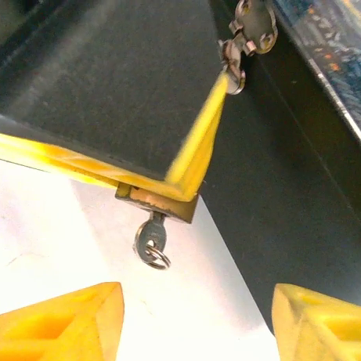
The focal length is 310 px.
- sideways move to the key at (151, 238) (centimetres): left by 1.6
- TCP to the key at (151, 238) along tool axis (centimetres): 1.5
